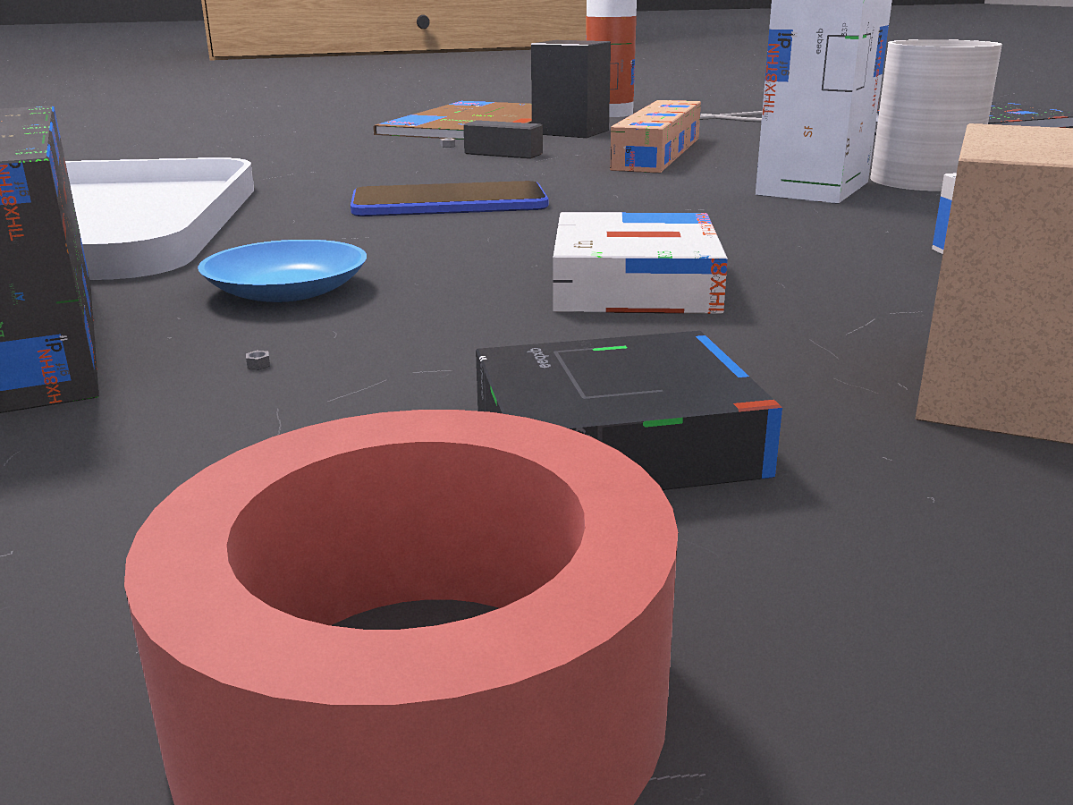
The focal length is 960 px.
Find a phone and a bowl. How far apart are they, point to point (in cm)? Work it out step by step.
Phone: pixel (448, 199), depth ≈ 68.7 cm
Bowl: pixel (283, 268), depth ≈ 54.1 cm
Offset in the image plane ≈ 10.6 cm
Depth offset = 68.7 − 54.1 = 14.6 cm
Straight-line distance = √(offset in the image plane² + depth offset²) = √(10.6² + 14.6²) = 18.0 cm
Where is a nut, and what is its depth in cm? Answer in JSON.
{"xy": [257, 360], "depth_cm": 41.3}
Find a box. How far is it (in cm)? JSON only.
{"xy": [643, 402], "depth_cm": 31.4}
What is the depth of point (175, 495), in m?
0.218
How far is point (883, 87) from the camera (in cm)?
74.7
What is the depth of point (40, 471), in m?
0.332
